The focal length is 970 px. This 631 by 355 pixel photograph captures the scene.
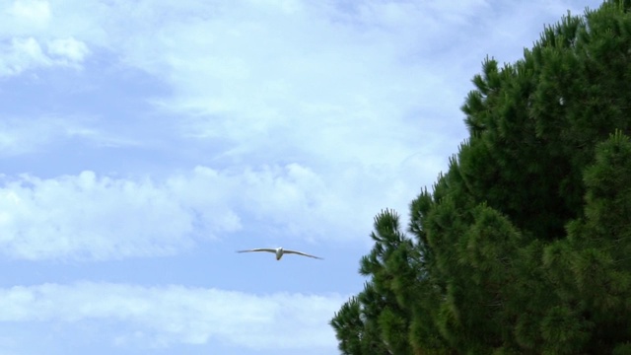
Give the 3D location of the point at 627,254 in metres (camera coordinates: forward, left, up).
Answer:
(13.26, -4.25, -1.06)

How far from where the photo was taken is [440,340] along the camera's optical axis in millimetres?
15766

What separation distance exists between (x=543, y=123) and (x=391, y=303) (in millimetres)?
4888

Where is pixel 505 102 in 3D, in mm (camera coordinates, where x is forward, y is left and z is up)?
(15820, -3087, 1227)

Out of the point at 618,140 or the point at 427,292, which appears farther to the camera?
the point at 427,292

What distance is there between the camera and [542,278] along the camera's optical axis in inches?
547

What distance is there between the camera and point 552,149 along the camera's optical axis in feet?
50.2

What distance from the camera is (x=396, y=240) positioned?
57.3ft

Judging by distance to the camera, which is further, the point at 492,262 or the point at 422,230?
the point at 422,230

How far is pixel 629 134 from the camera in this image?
48.7 feet

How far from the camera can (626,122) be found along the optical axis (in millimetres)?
14805

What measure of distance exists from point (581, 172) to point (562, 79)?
147 centimetres

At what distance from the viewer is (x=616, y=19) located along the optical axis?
1560 cm

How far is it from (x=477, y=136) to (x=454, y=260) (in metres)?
2.94

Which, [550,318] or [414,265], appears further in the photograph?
[414,265]

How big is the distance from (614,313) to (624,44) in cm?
428

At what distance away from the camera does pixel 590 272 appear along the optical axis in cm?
1292

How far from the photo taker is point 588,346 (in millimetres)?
14336

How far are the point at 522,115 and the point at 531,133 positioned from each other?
32 cm

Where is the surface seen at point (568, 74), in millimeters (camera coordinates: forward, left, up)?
(15016, -3904, 1591)

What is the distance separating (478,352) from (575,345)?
1.81 m
